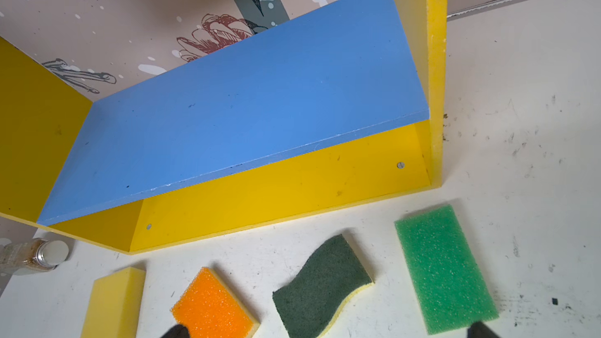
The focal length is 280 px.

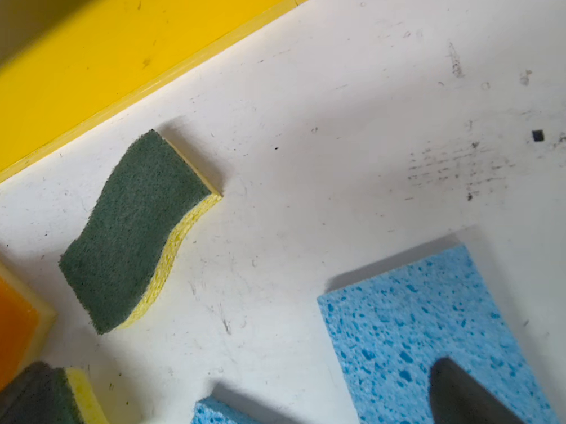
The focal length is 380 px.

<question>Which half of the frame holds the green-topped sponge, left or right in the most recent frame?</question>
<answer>Left.</answer>
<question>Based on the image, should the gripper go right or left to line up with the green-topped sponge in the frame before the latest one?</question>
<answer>Right.</answer>
